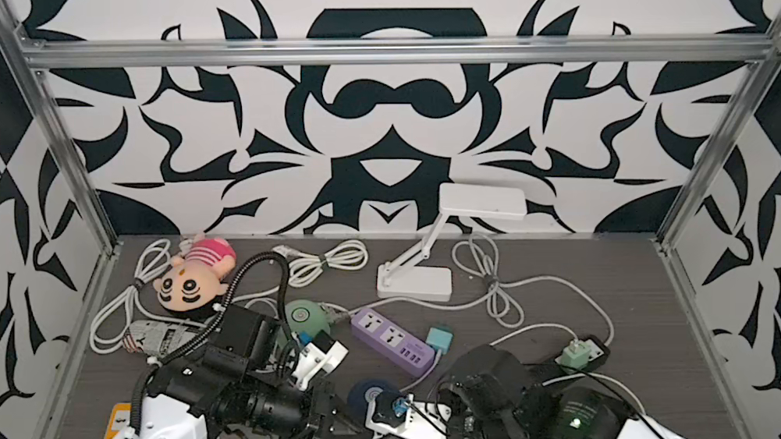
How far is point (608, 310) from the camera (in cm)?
110.5
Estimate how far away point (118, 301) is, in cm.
109.8
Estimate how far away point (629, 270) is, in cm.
119.7
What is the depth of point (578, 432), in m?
0.527
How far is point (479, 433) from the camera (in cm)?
62.4
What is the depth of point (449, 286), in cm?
111.7
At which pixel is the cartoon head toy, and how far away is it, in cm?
(200, 267), 106.8 cm
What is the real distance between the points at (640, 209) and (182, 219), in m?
0.945
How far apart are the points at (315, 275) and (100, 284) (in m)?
0.450
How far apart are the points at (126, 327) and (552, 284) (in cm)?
78.5
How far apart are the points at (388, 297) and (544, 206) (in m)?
0.395
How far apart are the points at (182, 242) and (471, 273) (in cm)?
57.1
